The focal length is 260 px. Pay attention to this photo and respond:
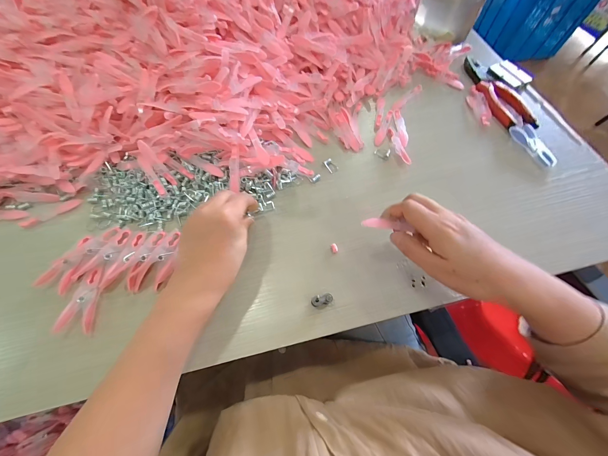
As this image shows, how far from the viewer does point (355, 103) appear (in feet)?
1.446

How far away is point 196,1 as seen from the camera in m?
0.399

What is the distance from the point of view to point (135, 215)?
35.6 centimetres

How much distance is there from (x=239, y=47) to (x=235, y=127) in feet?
0.468

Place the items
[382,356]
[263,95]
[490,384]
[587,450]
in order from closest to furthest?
[587,450]
[490,384]
[382,356]
[263,95]

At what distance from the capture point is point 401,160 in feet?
1.310

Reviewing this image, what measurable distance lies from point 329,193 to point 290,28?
1.069 ft

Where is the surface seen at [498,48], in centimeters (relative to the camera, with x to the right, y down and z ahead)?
(128.7, -118.5, 170.7)

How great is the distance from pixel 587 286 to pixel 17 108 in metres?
1.055

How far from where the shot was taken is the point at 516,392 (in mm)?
264

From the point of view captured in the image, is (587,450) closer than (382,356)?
Yes

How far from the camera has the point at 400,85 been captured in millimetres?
480

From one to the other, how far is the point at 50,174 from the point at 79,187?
0.035 metres

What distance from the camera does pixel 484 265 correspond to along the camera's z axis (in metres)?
0.220

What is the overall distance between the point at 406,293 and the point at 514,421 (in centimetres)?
14.8

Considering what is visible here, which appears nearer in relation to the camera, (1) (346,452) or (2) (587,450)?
(1) (346,452)

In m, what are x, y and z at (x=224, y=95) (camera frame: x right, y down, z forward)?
(-0.117, -0.196, 0.384)

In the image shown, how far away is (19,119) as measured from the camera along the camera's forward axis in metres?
0.380

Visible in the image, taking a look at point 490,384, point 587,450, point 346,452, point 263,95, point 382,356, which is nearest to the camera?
point 346,452

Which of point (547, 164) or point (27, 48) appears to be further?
point (27, 48)

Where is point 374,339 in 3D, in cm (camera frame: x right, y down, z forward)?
(10.3, 16.1, 37.6)

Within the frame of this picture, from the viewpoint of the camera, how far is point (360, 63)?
1.565 feet

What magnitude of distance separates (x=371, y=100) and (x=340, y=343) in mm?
413
